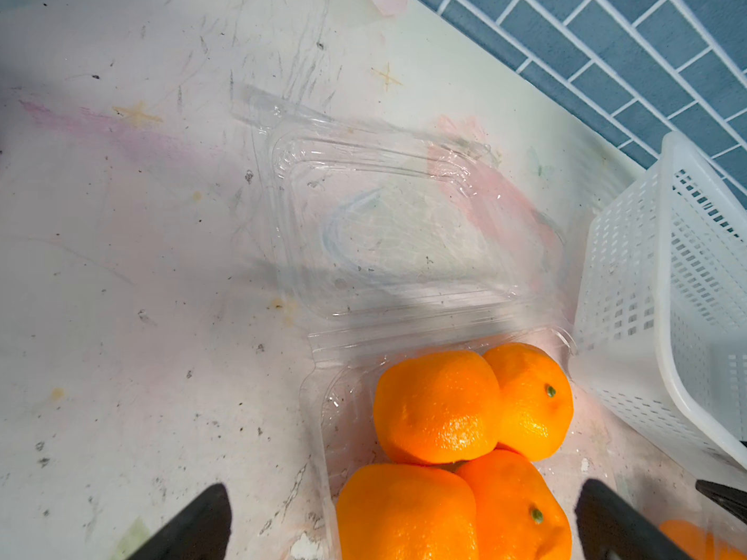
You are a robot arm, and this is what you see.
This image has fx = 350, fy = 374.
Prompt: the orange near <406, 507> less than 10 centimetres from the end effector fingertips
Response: yep

